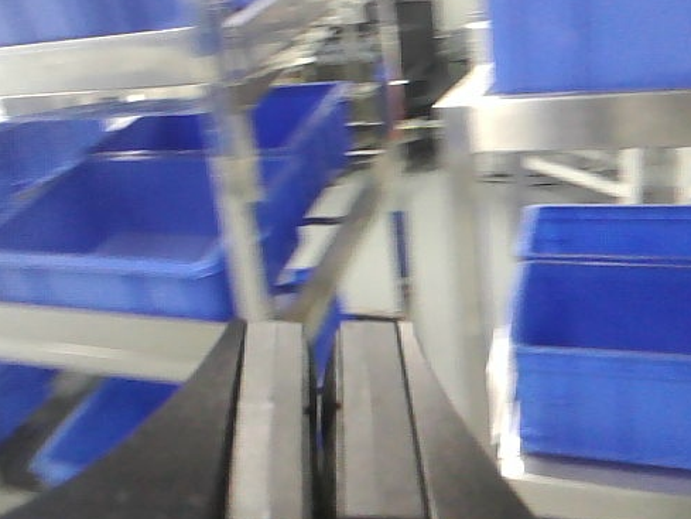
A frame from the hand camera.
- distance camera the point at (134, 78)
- ~89.2 cm
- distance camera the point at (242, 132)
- ~87.2 cm
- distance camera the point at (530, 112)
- ~77.9 cm
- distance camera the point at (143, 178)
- ~135.2 cm
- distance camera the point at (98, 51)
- ~89.0 cm
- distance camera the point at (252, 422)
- ~8.8 cm
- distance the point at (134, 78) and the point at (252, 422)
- ~88.5 cm
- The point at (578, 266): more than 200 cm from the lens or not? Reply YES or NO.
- NO
